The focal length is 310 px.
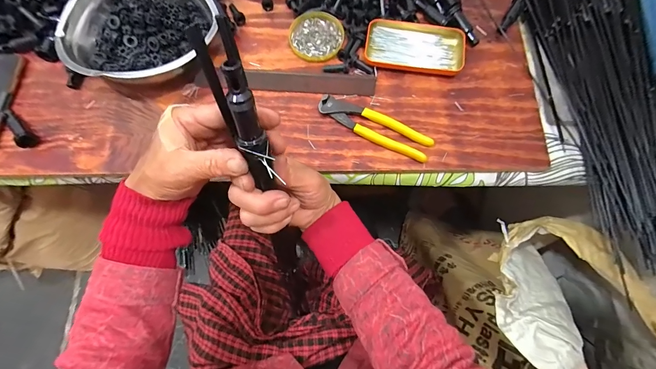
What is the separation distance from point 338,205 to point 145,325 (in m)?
0.22

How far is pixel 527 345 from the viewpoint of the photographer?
39.1cm

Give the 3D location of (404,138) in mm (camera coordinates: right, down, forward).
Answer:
(109, -65, 436)

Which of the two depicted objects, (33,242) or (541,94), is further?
(33,242)

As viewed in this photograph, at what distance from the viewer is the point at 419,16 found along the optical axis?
0.49m

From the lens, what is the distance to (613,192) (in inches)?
16.26

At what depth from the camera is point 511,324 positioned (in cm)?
41.3

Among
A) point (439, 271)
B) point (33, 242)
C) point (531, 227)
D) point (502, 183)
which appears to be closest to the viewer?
point (502, 183)

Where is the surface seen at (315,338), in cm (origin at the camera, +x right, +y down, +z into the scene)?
(-1.9, 22.9, 45.5)

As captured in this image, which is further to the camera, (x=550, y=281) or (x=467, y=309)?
(x=467, y=309)

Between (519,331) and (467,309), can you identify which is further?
(467,309)

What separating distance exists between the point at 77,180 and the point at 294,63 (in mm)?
372

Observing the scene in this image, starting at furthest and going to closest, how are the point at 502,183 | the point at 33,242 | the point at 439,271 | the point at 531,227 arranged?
the point at 33,242
the point at 439,271
the point at 531,227
the point at 502,183

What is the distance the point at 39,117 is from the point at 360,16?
512 millimetres

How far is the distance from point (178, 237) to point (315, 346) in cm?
27.2

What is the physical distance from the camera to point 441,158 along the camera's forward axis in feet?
1.41

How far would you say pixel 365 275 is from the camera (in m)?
0.32

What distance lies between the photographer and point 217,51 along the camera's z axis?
474 mm

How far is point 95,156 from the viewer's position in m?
0.43

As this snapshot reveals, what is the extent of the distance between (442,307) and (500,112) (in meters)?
0.52

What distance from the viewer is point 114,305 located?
27.0cm

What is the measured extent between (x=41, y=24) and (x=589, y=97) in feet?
2.72

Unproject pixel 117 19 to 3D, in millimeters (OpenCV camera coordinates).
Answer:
(-313, -245, 455)
